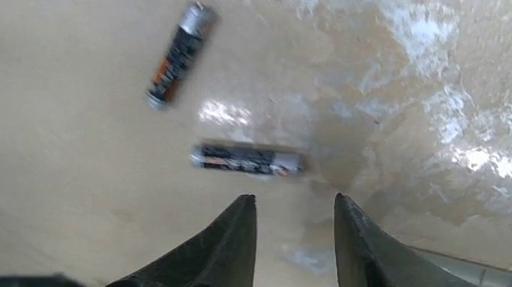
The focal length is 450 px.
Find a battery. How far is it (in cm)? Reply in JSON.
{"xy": [195, 21], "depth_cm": 15.7}
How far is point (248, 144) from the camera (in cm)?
17.9
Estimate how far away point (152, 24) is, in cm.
16.9
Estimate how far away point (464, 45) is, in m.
0.156
